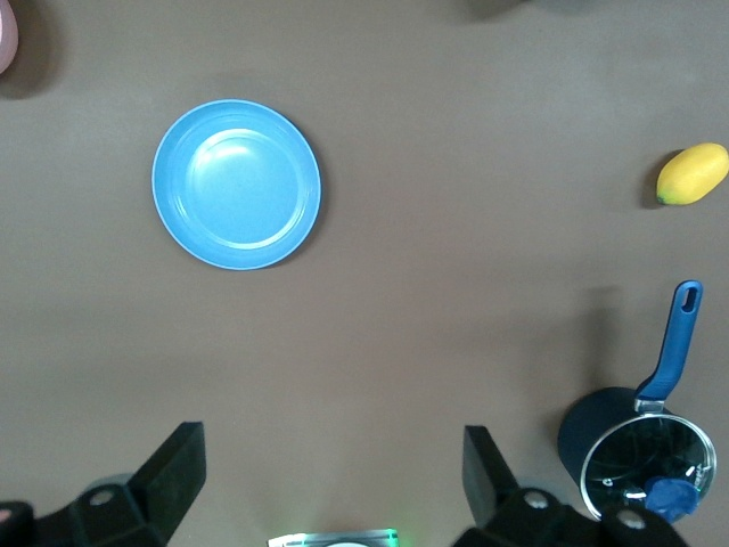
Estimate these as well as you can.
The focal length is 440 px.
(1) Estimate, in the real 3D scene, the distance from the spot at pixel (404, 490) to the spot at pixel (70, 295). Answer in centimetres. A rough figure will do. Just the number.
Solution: 54
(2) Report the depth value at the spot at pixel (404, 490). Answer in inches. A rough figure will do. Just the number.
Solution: 25
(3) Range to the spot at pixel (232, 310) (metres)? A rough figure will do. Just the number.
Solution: 0.58
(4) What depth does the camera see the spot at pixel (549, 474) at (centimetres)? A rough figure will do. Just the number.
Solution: 65
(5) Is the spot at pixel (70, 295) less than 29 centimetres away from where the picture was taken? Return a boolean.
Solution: False
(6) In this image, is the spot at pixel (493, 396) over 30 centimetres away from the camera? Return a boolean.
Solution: True
